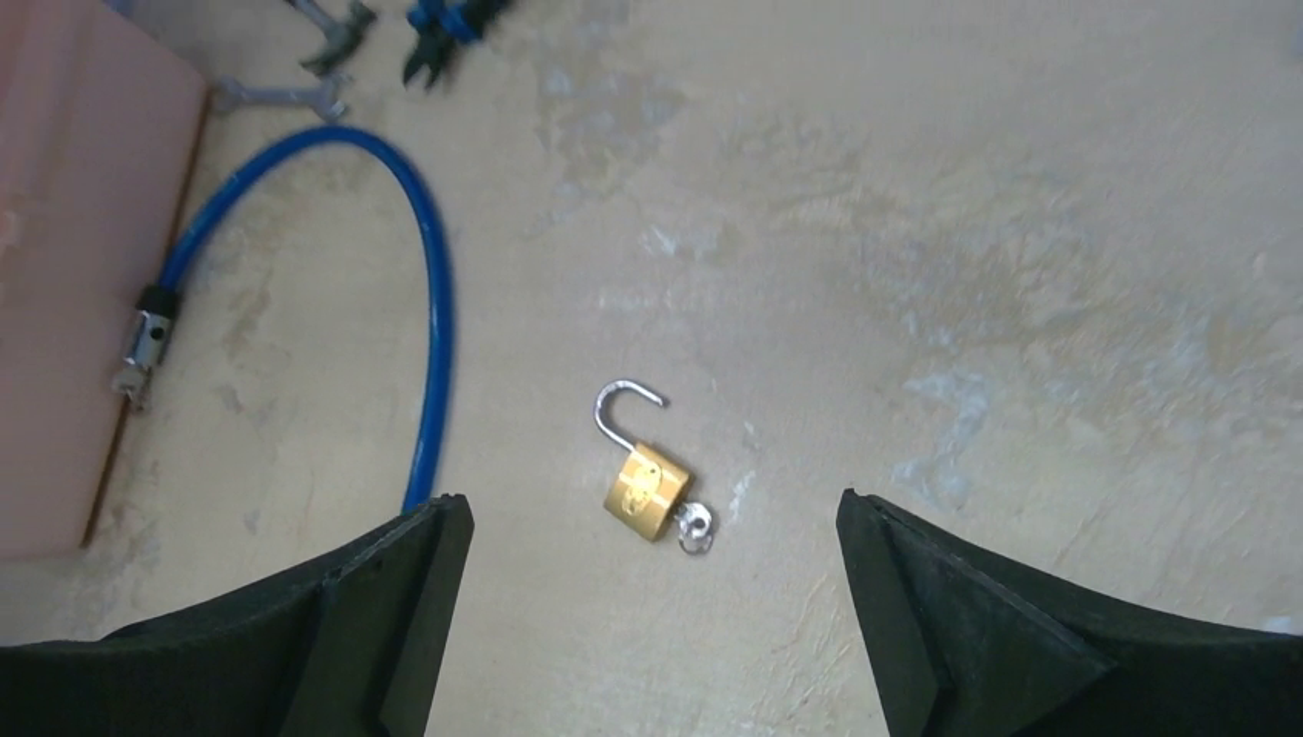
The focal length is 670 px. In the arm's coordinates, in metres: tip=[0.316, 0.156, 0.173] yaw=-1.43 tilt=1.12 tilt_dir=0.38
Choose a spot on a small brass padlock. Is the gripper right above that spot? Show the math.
Small brass padlock: pixel (649, 490)
Spot straight below the gripper: (817, 520)
Error right in the picture ≈ -0.074 m
Error up in the picture ≈ 0.014 m
Picture right, in the arm's axes = (cos(yaw), sin(yaw)) = (cos(-1.43), sin(-1.43)) = (0.140, -0.990)
Picture up, in the arm's axes = (-sin(yaw), cos(yaw)) = (0.990, 0.140)
Move = error right × picture right + error up × picture up = -0.074 × (0.140, -0.990) + 0.014 × (0.990, 0.140) = (0.003, 0.075) m
Target = tip + move = (0.316, 0.156) + (0.003, 0.075) = (0.319, 0.231) m
Distance to move = √(0.003² + 0.075²) = 0.075 m
Lined up (within 0.02 m)? 0.075 ≥ 0.02, so no
